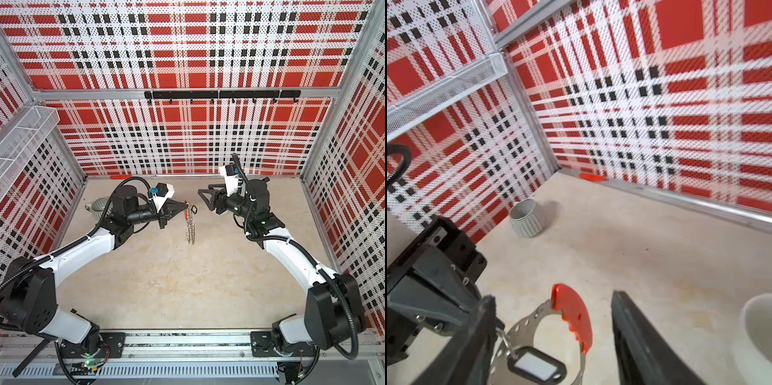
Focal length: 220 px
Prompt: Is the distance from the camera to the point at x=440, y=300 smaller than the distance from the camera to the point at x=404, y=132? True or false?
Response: true

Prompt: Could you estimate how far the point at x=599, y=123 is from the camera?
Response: about 63 centimeters

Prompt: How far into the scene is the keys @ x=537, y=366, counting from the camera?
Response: about 14 centimeters

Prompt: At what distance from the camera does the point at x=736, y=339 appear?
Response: about 29 centimeters

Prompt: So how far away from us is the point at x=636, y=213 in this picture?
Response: about 56 centimeters

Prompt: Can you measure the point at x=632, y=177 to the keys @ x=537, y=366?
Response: about 59 centimeters

